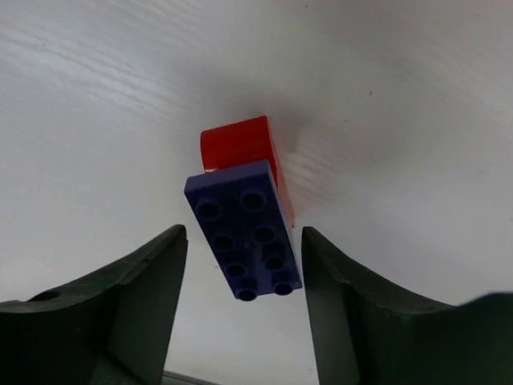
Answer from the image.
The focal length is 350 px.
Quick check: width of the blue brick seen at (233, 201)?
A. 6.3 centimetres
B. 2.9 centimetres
B.

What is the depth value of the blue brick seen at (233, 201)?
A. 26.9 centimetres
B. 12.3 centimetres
B.

